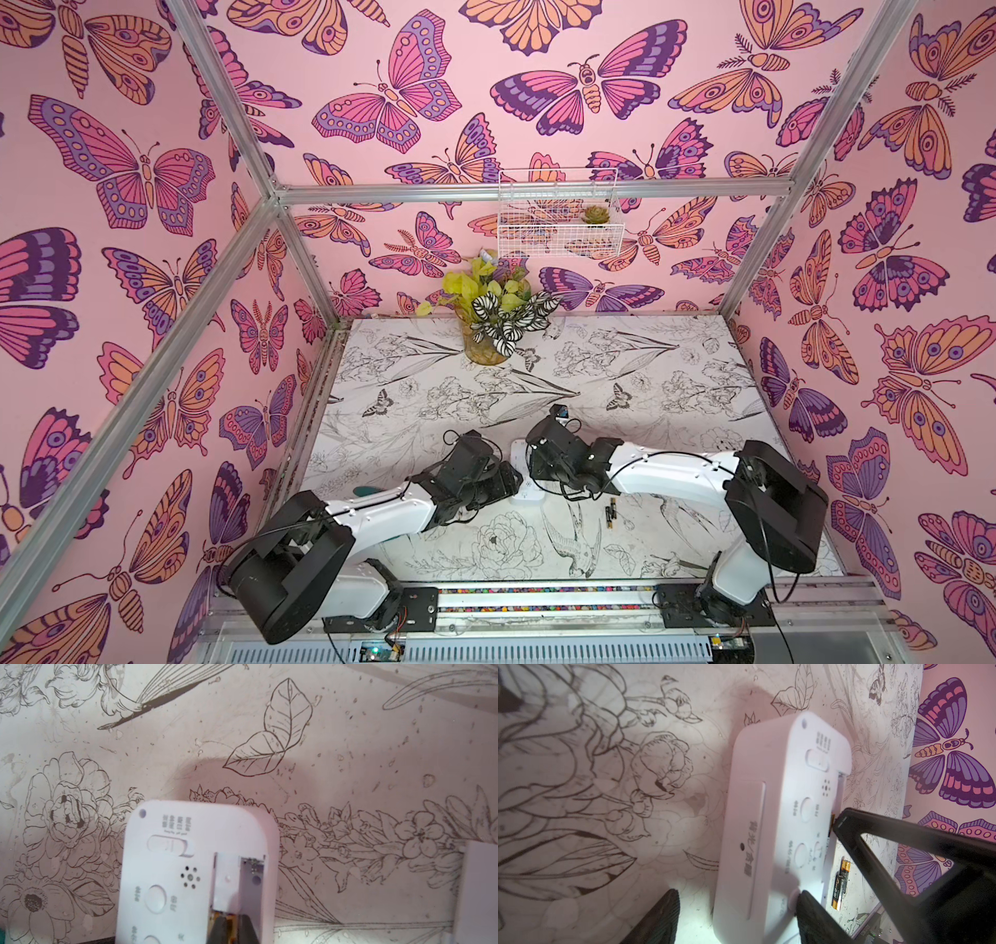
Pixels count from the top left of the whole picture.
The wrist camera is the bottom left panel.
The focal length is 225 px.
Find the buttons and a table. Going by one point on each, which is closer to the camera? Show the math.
Buttons: pixel (156, 898), depth ≈ 10.8 cm
Table: pixel (331, 710), depth ≈ 13.3 cm
Depths: 10.8 < 13.3
Answer: buttons
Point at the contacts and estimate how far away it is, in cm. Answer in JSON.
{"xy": [253, 863], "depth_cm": 10.1}
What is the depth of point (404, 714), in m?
0.121
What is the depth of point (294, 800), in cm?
13.6
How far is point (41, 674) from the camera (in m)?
0.215
